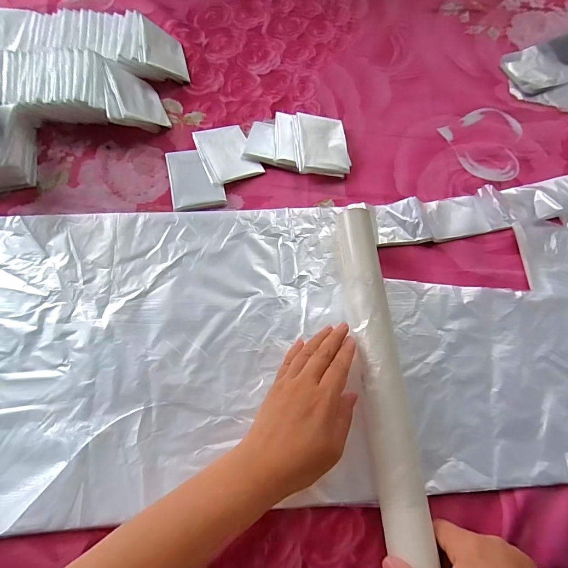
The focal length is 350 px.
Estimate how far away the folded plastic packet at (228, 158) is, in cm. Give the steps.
Edges: (218, 127), (236, 180)
Actual span ≈ 7.2 cm
Span in pixels = √((236 - 218)² + (180 - 127)²) = 56 px
Depth = focal length · actual span / span in pixels = 350 · 7.2 / 56 = 45.0 cm
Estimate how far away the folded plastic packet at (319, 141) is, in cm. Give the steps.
Edges: (323, 116), (323, 175)
Actual span ≈ 7.6 cm
Span in pixels = 175 - 116 = 59 px
Depth = focal length · actual span / span in pixels = 350 · 7.6 / 59 = 45.1 cm
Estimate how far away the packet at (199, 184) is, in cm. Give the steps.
Edges: (191, 149), (200, 210)
Actual span ≈ 7.5 cm
Span in pixels = √((200 - 191)² + (210 - 149)²) = 62 px
Depth = focal length · actual span / span in pixels = 350 · 7.5 / 62 = 42.3 cm
